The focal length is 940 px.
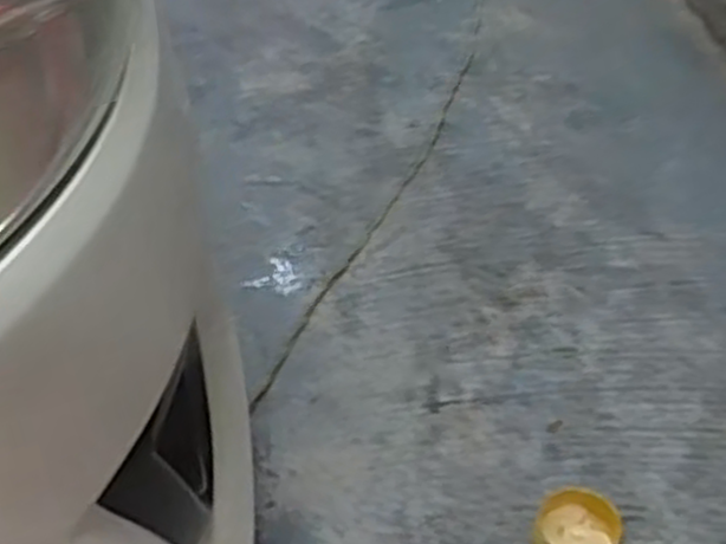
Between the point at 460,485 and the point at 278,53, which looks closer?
the point at 460,485

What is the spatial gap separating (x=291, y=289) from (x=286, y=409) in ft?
0.702

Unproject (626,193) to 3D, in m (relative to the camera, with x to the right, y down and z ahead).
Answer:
(0.367, -0.110, 1.312)

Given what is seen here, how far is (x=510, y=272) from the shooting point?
1223 mm

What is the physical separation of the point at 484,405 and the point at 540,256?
21.9 centimetres

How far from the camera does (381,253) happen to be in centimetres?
122.6

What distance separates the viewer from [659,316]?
3.728 ft

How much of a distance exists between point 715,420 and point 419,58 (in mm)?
781

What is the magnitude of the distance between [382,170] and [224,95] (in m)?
0.323

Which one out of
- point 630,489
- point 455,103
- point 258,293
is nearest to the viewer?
point 630,489

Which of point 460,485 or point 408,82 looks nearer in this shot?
point 460,485

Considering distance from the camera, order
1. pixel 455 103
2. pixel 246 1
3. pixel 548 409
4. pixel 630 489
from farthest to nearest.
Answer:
1. pixel 246 1
2. pixel 455 103
3. pixel 548 409
4. pixel 630 489

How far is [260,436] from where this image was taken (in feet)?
3.553

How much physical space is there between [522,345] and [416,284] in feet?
0.510

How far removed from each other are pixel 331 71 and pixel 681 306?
0.659 metres

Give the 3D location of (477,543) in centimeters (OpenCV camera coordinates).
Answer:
(11.8, 28.2, 98.2)

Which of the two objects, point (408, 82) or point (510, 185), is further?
point (408, 82)

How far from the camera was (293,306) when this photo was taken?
1239 mm

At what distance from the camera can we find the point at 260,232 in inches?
53.29

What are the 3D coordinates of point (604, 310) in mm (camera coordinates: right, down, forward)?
(301, 48, 1172)

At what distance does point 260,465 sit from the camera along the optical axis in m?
1.066

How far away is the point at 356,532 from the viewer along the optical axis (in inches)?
39.27

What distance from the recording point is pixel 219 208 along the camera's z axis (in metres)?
1.373
